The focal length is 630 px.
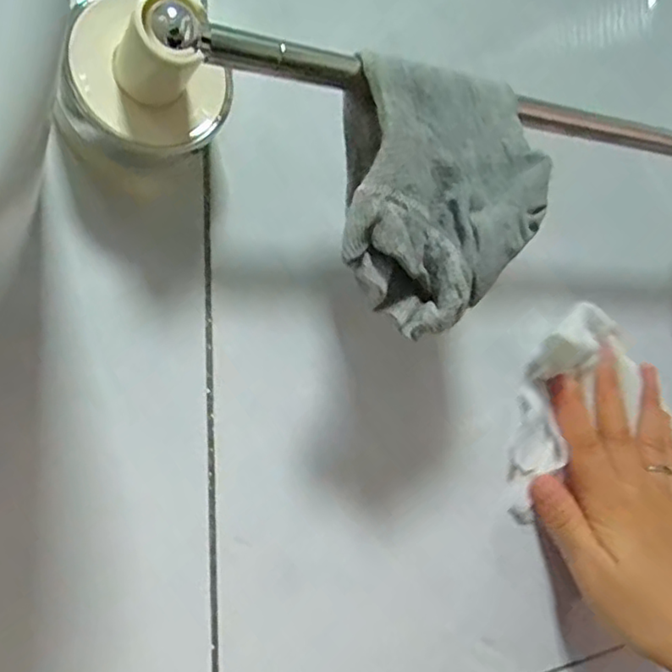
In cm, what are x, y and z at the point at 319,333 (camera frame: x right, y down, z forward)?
(-0.7, -0.1, 27.8)

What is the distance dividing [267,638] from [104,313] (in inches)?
5.84

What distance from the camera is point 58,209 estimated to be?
0.23 meters

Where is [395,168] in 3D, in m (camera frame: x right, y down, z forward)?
(0.019, -0.054, 0.202)

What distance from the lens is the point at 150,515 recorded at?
24.2cm

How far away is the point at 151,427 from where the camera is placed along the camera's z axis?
244 millimetres

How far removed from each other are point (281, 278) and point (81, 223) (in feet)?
0.27

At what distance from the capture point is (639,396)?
34.1 centimetres

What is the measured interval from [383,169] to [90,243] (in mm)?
115

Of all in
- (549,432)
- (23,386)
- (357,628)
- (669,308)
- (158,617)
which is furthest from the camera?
(669,308)

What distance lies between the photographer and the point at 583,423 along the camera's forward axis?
0.33m

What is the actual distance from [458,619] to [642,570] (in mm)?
91

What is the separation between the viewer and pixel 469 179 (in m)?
0.23

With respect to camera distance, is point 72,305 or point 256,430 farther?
point 256,430

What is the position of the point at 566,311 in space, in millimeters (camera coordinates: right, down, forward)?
(122, -13, 331)

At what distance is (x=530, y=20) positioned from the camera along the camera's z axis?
2.878ft

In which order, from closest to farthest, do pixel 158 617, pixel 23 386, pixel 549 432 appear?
pixel 23 386
pixel 158 617
pixel 549 432

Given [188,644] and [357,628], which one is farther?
[357,628]

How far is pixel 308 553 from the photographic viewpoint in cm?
27.0

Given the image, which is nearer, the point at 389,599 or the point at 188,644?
the point at 188,644

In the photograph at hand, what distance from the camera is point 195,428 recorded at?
0.826ft

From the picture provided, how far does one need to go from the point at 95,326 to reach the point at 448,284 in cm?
13.2

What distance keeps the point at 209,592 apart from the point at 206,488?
41mm
